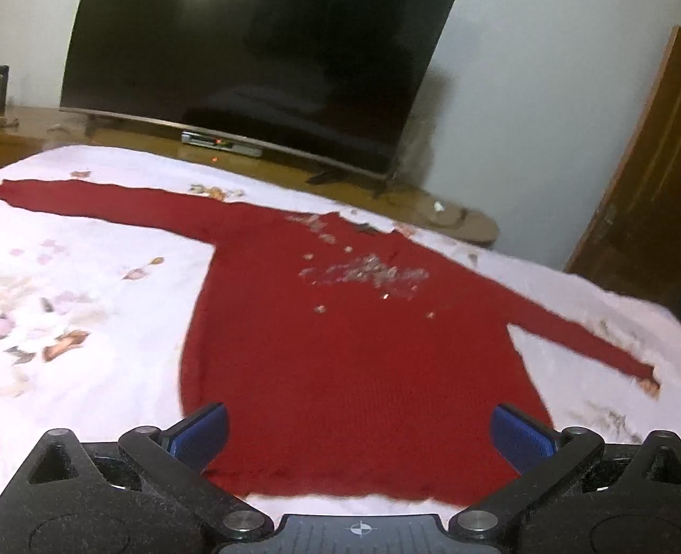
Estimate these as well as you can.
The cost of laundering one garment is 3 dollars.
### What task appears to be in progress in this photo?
The gripper appears to be about to handle or fold a sweater that has been spread out flat.

### What's the distance to the point at (297, 182) from the camera position? Use centimetres.
112.3 centimeters from the camera.

### What's the distance to the black television at (254, 48) from the camera position? Use centimetres.
Roughly 101.4 centimeters from the viewpoint.

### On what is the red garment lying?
The red garment is lying on a pale cloth with a floral pattern.

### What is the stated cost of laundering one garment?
The stated cost of laundering one garment is 3 dollars.

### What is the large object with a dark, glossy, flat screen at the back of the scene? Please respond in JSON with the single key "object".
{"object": "television"}

